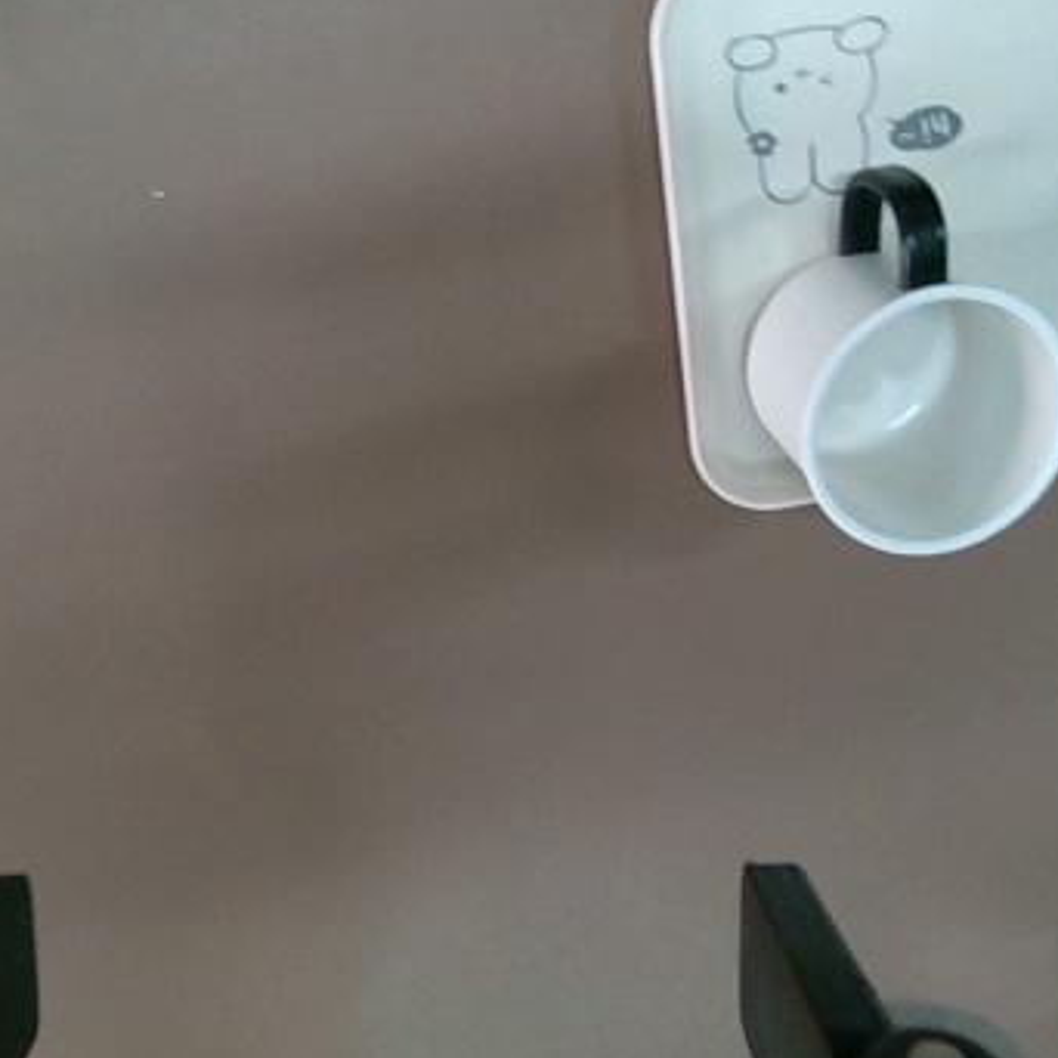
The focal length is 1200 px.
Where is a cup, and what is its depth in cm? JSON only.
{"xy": [917, 397], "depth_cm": 48.2}
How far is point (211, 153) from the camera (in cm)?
43.2
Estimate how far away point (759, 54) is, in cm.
43.6
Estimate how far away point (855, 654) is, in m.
0.53
